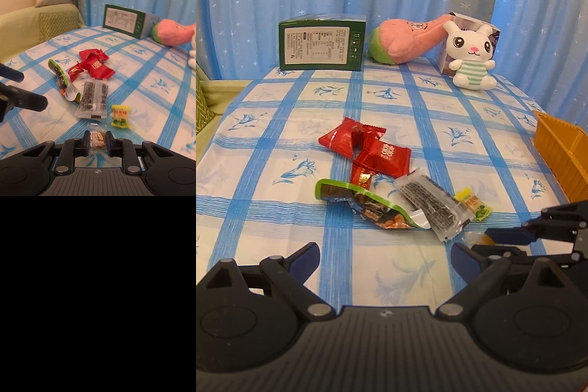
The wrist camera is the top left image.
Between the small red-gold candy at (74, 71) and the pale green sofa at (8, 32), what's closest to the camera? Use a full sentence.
Between the small red-gold candy at (74, 71) and the pale green sofa at (8, 32), the one that comes first in depth is the small red-gold candy.
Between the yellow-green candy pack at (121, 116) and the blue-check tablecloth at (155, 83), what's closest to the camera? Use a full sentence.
Between the yellow-green candy pack at (121, 116) and the blue-check tablecloth at (155, 83), the one that comes first in depth is the yellow-green candy pack.
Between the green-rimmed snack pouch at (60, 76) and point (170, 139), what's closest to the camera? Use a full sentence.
Between the green-rimmed snack pouch at (60, 76) and point (170, 139), the one that comes first in depth is point (170, 139).
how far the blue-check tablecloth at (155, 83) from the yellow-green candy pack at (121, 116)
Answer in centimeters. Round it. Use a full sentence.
The actual distance between the blue-check tablecloth at (155, 83) and the yellow-green candy pack at (121, 116) is close to 14 cm.
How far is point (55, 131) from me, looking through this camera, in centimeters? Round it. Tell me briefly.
The z-distance from the camera to point (55, 131) is 16 cm.
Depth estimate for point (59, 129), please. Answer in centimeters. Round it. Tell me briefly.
The distance between the lens and point (59, 129) is 17 cm.
